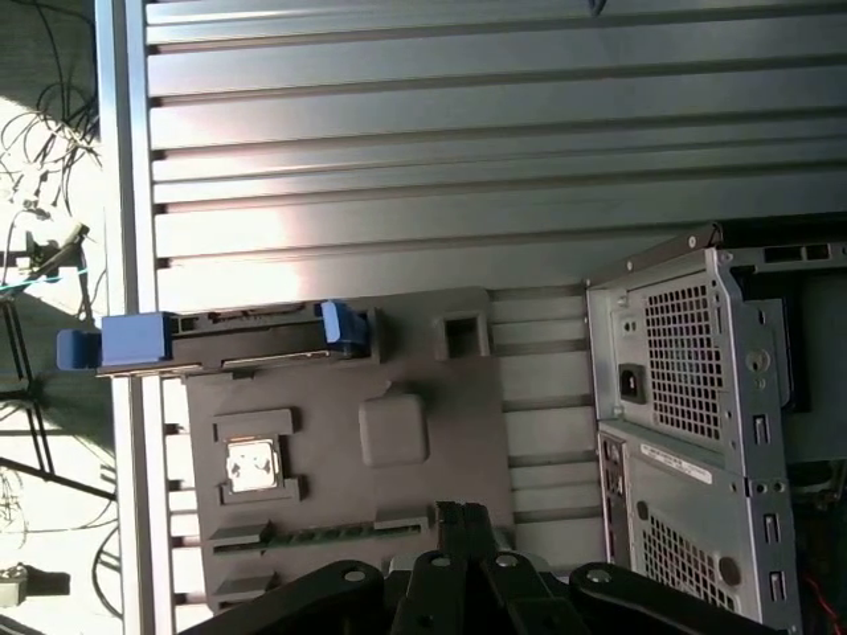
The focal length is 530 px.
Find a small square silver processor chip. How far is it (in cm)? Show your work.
Location: (252, 459)
Opposite edges: (226, 466), (278, 466)
Apparent span = 278 − 226 = 52 px
Real span ≈ 3.5 cm
Distance = focal length × real span / apparent span = 530 × 3.5 / 52 = 35.7 cm
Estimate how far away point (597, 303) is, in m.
0.368
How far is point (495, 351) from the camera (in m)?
0.376
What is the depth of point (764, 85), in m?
0.387
